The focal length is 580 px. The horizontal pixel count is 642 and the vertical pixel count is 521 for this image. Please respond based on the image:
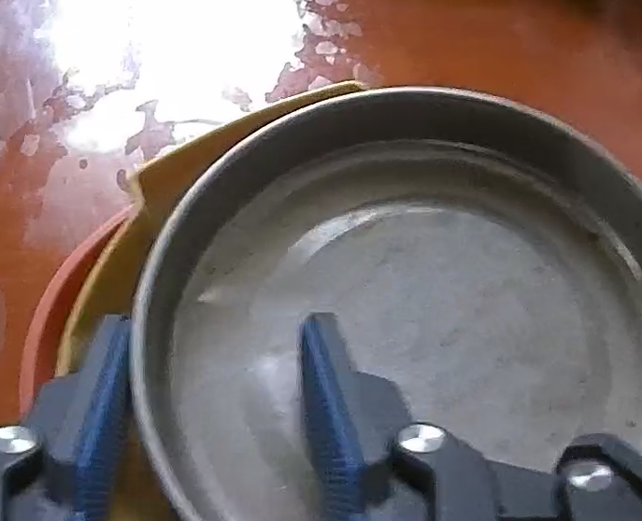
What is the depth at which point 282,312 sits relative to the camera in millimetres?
135

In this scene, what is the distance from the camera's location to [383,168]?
15.4 cm

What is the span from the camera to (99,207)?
0.174 meters

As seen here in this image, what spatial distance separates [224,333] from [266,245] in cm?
2.5

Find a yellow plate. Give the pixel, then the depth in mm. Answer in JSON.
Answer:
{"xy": [162, 184], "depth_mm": 138}

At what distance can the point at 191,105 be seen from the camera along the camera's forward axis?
206mm

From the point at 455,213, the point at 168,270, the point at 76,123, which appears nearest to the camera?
the point at 168,270

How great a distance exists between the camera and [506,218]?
0.154 metres

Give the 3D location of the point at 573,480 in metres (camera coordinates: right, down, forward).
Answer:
(0.040, 0.035, 0.080)

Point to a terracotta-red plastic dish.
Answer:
(61, 313)

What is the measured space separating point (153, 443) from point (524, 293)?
0.098 metres

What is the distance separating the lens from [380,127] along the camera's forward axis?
0.152 m

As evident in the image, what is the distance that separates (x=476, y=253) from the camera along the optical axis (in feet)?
0.489

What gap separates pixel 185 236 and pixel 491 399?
0.081 meters

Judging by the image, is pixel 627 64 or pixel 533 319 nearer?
pixel 533 319

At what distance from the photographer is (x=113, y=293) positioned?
0.130 meters

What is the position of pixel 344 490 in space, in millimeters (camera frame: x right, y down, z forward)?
(5, 36, 85)

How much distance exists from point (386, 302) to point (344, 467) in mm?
60

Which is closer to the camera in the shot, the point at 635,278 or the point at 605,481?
the point at 605,481
